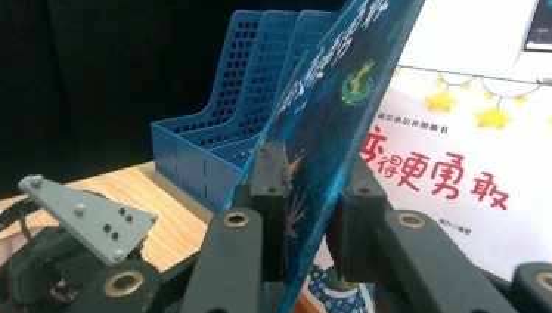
[INFO] farther of point x=350, y=213 and point x=89, y=211: point x=89, y=211
[INFO] farthest of point x=30, y=59 and point x=211, y=138: point x=30, y=59
[INFO] camera-to-point x=129, y=145 distance (centimeters): 128.4
